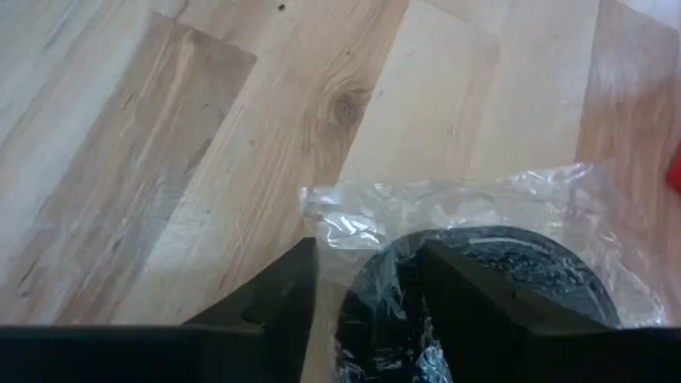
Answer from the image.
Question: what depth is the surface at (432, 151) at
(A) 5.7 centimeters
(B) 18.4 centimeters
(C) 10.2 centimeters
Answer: (C)

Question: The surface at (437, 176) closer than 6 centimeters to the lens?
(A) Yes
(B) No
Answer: (B)

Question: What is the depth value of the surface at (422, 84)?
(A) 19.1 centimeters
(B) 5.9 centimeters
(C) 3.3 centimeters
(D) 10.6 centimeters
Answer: (D)

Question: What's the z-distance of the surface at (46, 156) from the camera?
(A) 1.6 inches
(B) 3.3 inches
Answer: (B)

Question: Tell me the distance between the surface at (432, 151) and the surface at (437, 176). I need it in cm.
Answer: 0.8 centimeters

